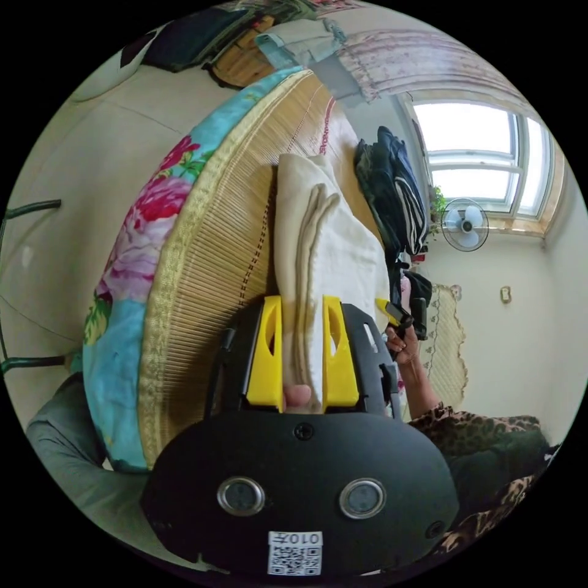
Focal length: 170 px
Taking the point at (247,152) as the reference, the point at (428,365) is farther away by 1.6 m.
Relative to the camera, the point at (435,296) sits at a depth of 2.0 m.
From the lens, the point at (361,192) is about 0.5 m away.
